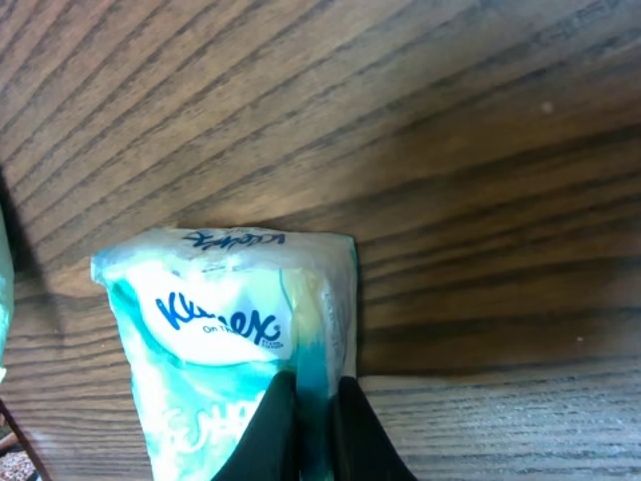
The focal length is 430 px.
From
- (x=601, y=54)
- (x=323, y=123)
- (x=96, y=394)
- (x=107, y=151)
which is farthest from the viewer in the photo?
(x=96, y=394)

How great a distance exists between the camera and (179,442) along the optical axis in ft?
0.342

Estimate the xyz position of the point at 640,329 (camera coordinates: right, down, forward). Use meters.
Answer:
(0.058, 0.016, 0.077)

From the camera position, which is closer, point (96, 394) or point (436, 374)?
point (436, 374)

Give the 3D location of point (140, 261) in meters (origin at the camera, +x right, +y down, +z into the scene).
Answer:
(-0.040, 0.005, 0.098)

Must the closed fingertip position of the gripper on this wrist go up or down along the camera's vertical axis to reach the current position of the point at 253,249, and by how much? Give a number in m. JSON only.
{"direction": "up", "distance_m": 0.033}

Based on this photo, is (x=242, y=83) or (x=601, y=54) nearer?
(x=601, y=54)

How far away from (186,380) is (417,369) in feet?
0.174

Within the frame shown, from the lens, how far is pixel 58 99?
0.121 m

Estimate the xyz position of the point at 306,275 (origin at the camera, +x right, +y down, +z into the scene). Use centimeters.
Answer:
(-0.3, 0.7, 8.2)

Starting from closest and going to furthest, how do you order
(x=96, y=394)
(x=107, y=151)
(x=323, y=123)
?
(x=323, y=123), (x=107, y=151), (x=96, y=394)

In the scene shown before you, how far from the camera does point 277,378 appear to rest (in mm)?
90

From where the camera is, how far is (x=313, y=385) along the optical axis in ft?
0.266

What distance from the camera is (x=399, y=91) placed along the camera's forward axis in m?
0.083

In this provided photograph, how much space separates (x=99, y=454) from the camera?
0.168 meters

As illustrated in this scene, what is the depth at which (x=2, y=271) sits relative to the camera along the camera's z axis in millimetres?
137

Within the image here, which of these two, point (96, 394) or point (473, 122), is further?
point (96, 394)

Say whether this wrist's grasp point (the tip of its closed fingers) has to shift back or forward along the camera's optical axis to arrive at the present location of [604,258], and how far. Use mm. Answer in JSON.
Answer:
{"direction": "back", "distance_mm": 19}

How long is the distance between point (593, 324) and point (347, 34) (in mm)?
73

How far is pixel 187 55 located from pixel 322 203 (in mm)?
47

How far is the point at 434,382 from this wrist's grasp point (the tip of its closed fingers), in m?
0.025

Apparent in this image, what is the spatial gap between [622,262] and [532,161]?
0.95 inches

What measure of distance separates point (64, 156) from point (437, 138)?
10.6cm

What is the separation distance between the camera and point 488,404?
0.308 ft

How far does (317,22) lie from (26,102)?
3.73 inches

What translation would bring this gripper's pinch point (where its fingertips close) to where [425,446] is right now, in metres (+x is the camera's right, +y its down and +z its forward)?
(0.024, 0.016, 0.009)

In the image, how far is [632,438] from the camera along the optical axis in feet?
0.273
